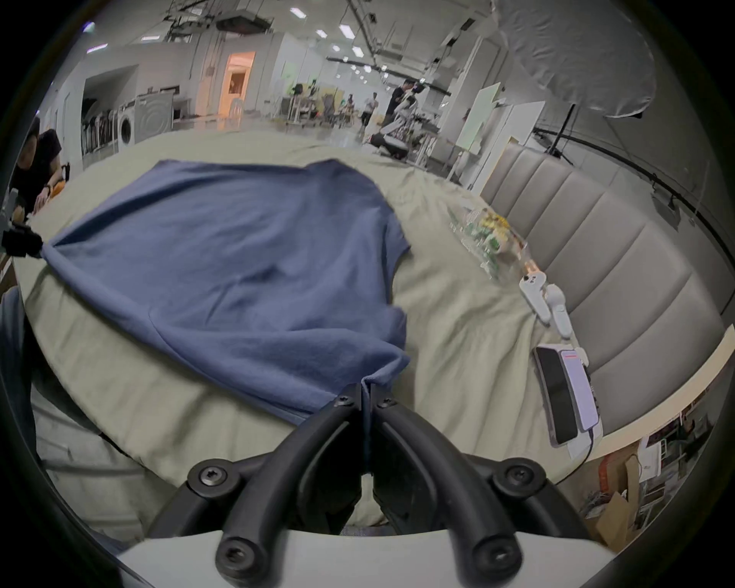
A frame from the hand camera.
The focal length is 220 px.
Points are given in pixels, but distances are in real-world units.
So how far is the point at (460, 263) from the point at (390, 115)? About 170.5 inches
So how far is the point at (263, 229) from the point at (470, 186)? About 143.6 inches
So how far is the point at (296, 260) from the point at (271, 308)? About 3.3 inches
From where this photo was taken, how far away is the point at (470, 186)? About 117.6 inches
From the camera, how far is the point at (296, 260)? About 10.3 inches
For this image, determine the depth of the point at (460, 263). About 15.1 inches
